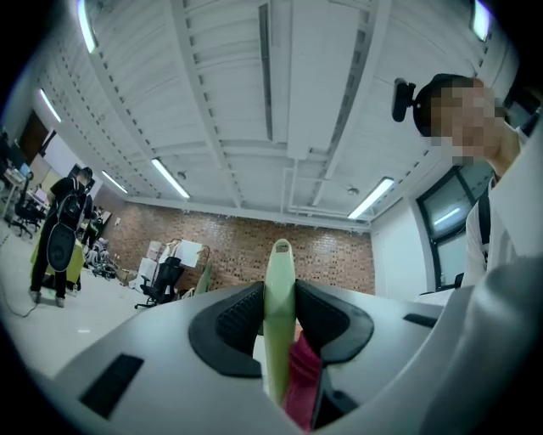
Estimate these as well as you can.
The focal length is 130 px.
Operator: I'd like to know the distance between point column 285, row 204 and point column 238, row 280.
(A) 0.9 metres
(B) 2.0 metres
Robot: B
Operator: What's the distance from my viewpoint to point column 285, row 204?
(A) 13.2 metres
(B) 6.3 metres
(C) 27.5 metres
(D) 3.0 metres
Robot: D
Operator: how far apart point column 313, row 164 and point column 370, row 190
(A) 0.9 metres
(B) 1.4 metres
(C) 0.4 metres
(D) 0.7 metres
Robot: B
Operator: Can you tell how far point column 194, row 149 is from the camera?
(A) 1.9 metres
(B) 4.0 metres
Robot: A
